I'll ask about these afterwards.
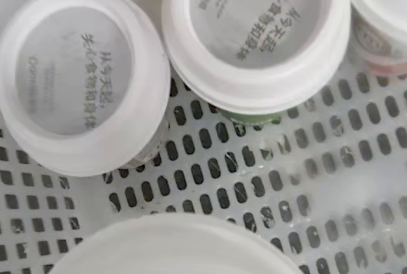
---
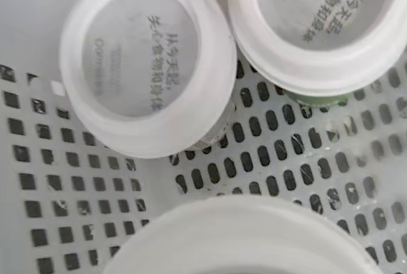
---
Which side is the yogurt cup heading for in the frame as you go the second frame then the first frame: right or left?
left
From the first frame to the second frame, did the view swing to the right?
no
